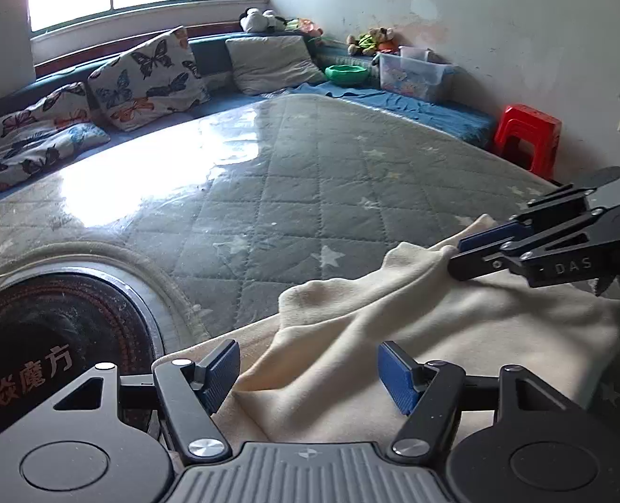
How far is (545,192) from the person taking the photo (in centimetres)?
38.0

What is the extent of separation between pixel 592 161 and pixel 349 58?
5.533 feet

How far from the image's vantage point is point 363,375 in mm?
164

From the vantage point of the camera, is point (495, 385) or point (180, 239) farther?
point (180, 239)

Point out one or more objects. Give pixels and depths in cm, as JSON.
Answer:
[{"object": "bench", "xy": [201, 109], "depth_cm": 169.8}, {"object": "round dark hob", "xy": [24, 355], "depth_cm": 17.3}, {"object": "cream garment", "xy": [425, 322], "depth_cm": 19.6}]

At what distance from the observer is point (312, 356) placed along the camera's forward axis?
17.6 cm

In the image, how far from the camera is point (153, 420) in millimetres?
152

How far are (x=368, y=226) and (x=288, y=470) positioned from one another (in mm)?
256

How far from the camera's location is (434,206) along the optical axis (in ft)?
1.069

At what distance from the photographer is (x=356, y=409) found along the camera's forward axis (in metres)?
0.147

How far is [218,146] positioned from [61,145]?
1265 millimetres

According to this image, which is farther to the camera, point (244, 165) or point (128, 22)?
point (128, 22)

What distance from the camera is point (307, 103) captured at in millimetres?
598

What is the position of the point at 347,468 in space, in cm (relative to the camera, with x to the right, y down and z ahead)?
(0.7, 3.7, 5.2)

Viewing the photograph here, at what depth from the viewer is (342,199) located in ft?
1.084

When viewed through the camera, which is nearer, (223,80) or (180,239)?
(180,239)

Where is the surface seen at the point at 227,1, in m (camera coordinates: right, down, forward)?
(-0.692, -2.129, 2.351)

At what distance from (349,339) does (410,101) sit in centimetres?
194.6
